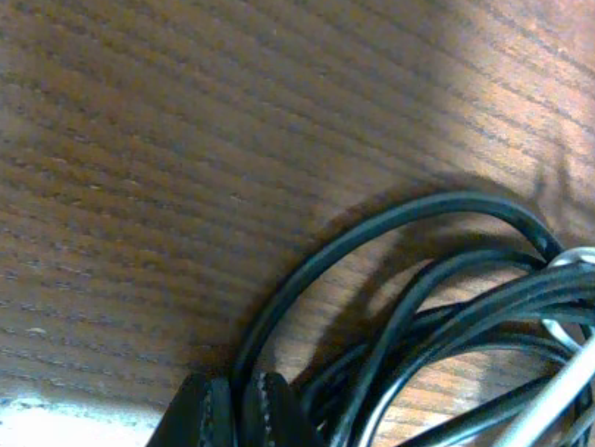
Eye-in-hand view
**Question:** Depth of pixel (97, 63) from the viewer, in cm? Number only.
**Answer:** 6.9

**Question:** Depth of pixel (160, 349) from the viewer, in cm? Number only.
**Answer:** 8.8

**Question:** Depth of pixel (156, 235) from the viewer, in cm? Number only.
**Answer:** 8.1

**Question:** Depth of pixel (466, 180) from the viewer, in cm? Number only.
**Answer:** 10.9

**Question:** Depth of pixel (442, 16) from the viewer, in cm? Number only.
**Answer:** 9.4

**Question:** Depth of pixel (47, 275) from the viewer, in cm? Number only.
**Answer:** 7.4

